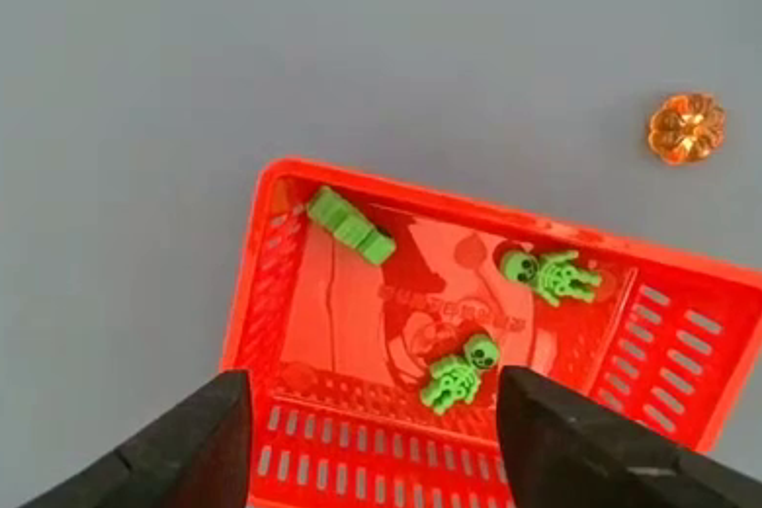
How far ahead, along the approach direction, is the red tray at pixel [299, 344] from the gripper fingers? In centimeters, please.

12.6

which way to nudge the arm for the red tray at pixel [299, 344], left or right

left

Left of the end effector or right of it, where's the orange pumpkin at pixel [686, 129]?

right

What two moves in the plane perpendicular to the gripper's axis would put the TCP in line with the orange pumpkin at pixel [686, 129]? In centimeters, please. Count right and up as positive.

(11.3, 3.6)

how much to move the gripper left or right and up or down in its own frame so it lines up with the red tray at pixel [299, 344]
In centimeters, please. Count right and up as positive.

(-1.7, -4.5)

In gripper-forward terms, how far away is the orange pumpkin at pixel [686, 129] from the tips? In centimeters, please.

12.0

